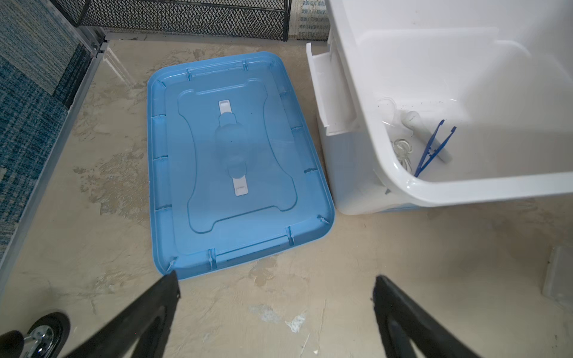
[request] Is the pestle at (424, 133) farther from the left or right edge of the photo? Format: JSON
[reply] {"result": "left"}
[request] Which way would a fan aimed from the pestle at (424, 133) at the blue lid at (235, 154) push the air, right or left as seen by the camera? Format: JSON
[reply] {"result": "left"}
